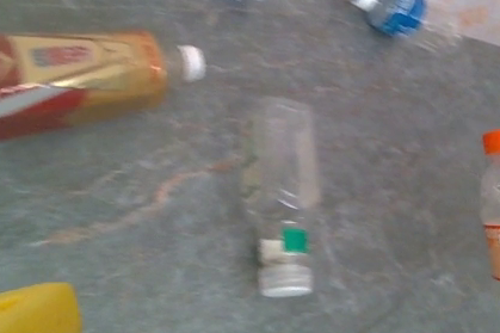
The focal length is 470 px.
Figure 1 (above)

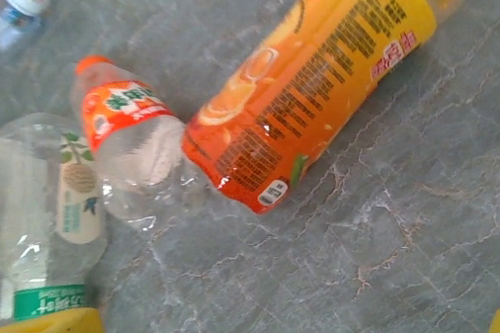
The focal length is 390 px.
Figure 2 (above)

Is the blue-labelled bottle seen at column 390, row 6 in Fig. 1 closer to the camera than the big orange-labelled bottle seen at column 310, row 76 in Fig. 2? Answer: No
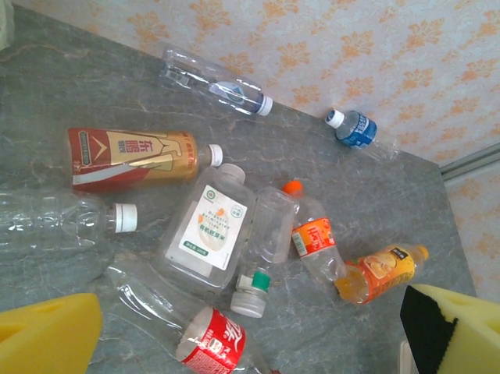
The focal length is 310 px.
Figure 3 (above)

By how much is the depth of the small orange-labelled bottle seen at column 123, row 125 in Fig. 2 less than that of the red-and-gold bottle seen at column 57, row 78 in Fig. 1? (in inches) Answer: 3.6 inches
